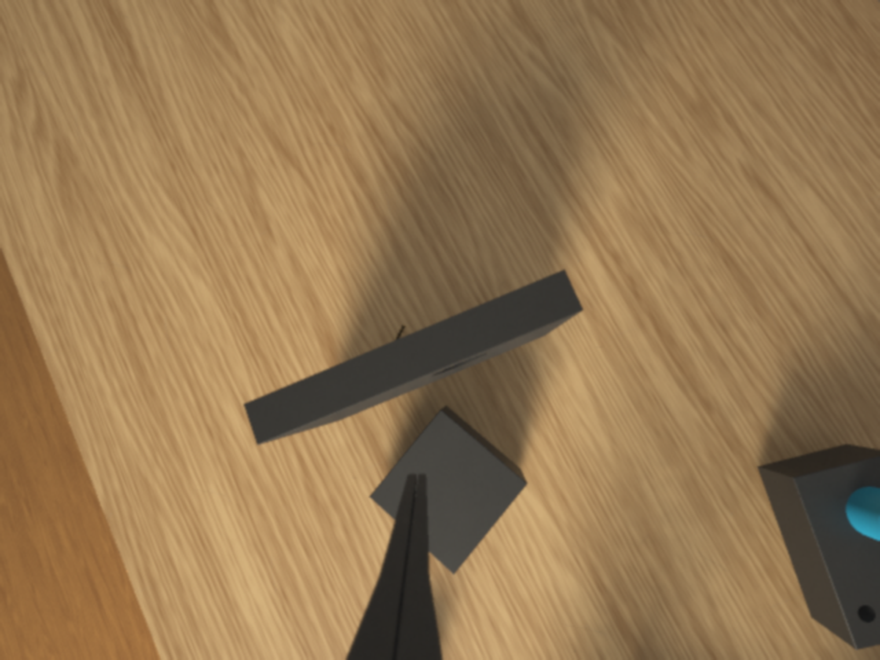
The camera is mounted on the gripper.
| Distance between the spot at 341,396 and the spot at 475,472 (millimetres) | 141 mm |
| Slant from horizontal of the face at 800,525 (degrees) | 90° |
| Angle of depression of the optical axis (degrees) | 82° |
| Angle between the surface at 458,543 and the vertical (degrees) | 90° |
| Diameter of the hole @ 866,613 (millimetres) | 12 mm |
